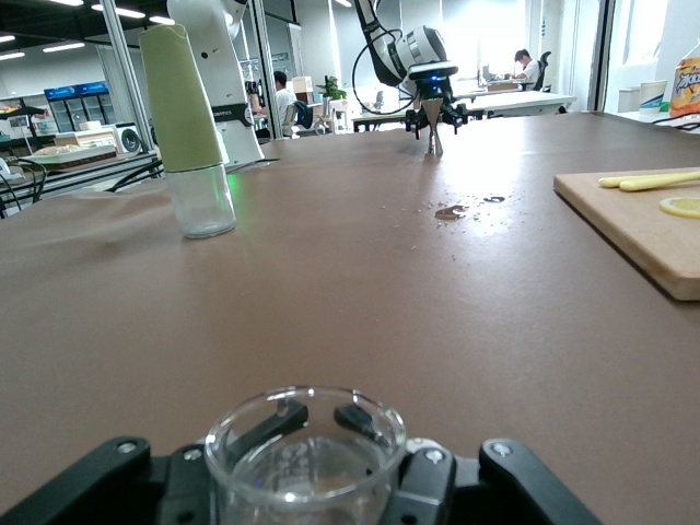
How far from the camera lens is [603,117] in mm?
1267

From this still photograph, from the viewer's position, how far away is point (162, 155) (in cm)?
49.5

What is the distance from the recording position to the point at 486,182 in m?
0.641

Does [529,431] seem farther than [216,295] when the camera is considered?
No

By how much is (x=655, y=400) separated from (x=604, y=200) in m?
0.293

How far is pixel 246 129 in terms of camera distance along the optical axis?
103.0 centimetres

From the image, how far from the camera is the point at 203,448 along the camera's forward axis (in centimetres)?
11.5

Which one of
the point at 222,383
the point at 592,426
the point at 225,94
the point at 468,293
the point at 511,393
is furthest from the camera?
the point at 225,94

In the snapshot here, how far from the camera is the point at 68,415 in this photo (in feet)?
0.758

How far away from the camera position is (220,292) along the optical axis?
14.29 inches

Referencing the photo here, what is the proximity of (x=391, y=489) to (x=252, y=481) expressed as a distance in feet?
0.115

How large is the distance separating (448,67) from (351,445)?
3.156ft

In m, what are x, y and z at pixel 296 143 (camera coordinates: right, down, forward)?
(-0.193, -0.415, 1.457)

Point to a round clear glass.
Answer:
(305,457)

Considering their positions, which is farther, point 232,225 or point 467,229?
point 232,225

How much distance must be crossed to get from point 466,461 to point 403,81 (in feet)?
3.398

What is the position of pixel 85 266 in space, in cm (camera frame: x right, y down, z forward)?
(-29.6, 0.2, 46.6)

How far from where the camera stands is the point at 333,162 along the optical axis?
0.988 meters
